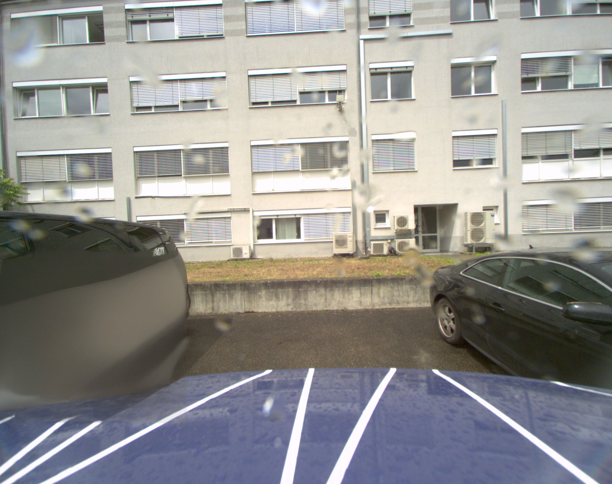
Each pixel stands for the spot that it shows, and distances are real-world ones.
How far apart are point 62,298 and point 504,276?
14.3ft

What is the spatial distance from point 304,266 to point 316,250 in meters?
2.03

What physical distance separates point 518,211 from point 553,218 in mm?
1572

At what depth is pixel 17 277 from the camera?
1982 millimetres

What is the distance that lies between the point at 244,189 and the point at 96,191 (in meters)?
6.79

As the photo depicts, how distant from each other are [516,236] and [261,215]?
10.9 meters

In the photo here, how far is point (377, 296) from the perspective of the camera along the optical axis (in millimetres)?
4929

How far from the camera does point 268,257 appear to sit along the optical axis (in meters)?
10.6

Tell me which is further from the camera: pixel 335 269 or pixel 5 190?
pixel 5 190

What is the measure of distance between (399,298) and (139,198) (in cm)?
1162

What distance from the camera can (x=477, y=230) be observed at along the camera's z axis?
31.2ft

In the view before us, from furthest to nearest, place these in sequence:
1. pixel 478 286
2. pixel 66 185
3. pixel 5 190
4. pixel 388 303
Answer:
pixel 66 185
pixel 5 190
pixel 388 303
pixel 478 286

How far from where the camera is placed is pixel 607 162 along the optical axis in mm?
9941

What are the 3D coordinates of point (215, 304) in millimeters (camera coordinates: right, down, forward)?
(-1899, 1336, 5122)

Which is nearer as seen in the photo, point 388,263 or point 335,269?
point 335,269

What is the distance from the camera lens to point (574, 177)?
10014 mm

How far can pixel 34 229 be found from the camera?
9330 millimetres

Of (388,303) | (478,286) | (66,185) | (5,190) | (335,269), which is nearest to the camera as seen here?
(478,286)

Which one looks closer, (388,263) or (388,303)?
(388,303)

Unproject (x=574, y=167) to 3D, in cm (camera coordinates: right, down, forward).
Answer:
(1135, -313, 999)

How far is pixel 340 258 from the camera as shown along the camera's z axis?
10.4m

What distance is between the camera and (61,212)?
11069 mm

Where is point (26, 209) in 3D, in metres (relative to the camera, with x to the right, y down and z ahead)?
(-12.44, -1.42, 11.12)
